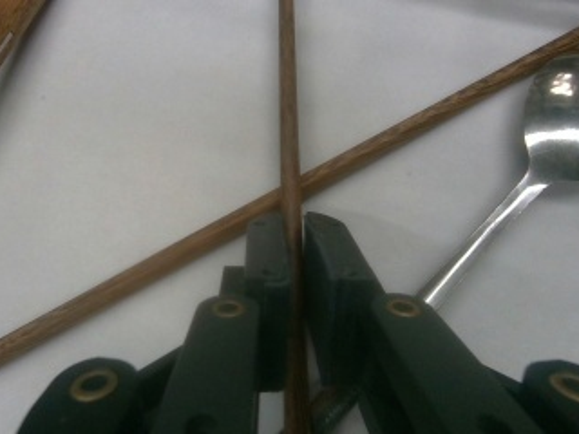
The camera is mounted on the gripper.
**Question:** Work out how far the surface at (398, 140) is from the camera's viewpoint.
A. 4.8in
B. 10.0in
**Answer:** A. 4.8in

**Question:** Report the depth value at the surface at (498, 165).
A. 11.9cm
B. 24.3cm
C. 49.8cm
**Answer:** A. 11.9cm

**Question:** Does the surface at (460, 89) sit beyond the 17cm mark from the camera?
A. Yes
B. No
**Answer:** B. No

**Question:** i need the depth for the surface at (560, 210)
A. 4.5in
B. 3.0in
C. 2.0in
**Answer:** A. 4.5in

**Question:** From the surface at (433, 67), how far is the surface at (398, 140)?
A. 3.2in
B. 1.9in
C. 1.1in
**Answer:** C. 1.1in

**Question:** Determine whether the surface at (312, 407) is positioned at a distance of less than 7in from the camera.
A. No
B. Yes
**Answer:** B. Yes

